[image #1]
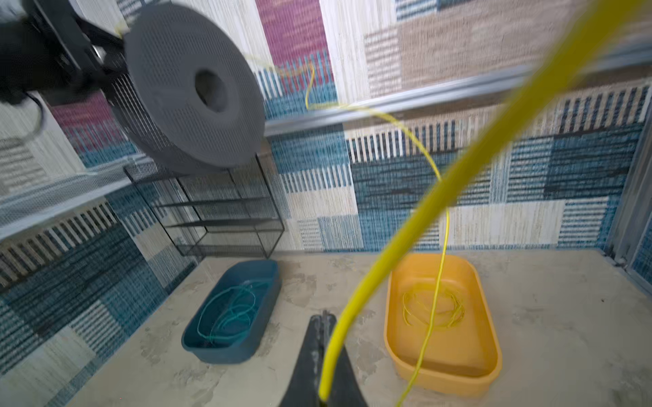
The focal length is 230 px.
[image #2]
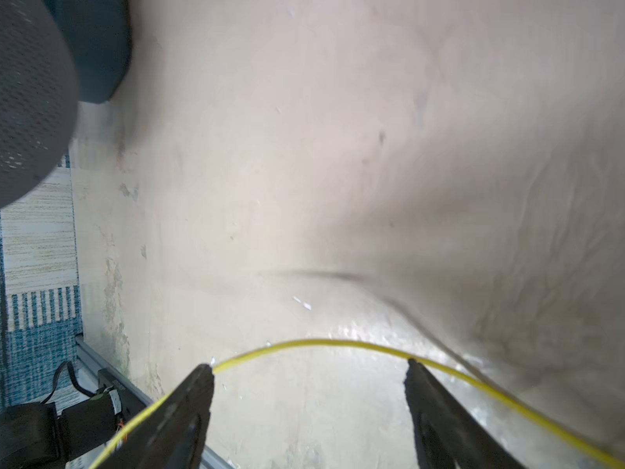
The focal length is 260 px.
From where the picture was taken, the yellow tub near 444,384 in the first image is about 32.8 cm away.
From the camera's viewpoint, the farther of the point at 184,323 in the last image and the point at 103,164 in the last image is the point at 103,164 in the last image.
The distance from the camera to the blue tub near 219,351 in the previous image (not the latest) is 43.4 cm.
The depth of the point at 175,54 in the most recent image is 24.7 cm.
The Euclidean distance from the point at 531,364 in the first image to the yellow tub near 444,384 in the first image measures 15.7 cm.
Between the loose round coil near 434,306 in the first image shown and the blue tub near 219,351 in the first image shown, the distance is 40.3 cm.
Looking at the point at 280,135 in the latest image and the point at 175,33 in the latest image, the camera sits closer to the point at 280,135 in the latest image.
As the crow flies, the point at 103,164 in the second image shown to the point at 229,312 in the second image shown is 35.6 cm.
